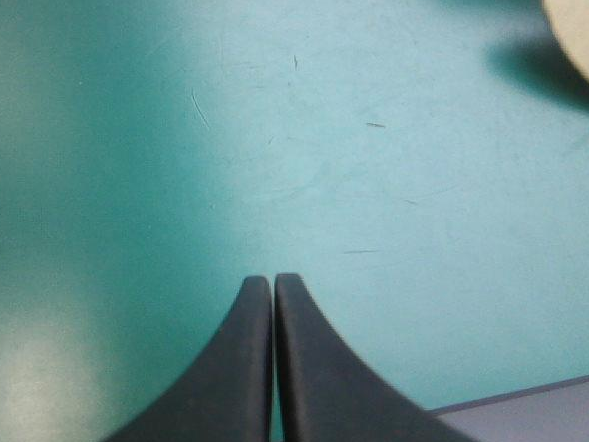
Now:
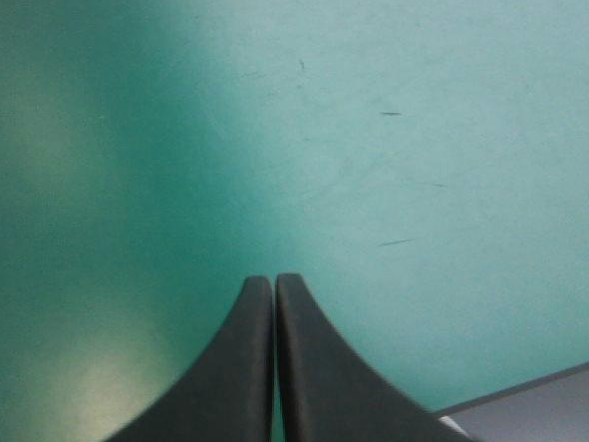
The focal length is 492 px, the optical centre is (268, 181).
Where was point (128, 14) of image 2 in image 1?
out of view
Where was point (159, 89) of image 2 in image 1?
[146, 63]
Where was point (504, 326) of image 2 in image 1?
[454, 347]
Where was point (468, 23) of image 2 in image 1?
[461, 47]
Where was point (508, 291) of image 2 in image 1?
[462, 314]
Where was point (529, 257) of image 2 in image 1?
[487, 284]
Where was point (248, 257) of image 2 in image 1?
[214, 248]
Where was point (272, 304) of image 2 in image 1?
on the gripper
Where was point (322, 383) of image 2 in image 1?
on the gripper
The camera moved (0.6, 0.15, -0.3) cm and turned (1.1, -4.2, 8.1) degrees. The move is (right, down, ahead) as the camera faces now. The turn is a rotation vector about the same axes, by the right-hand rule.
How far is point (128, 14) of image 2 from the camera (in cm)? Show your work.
In image 1: out of view, so can't triangulate
Depth by eye ~ 27.0 cm
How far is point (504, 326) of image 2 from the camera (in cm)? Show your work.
In image 1: (454, 347)
Lens distortion: small
Corrected for the turn = (454, 347) rotated by (-1.1, 4.2, -8.1) degrees = (521, 332)
Disparity in x = 521 - 504 = 17 px
Pixels from centre = 521 - 268 = 253 px
Depth = (focal length * move right - pixels from centre * move ahead) / disparity = (492 * 0.6 - 253 * (-0.3)) / 17 = (295.2 - (-75.9)) / 17 = 371.1 / 17 = 21.8 cm
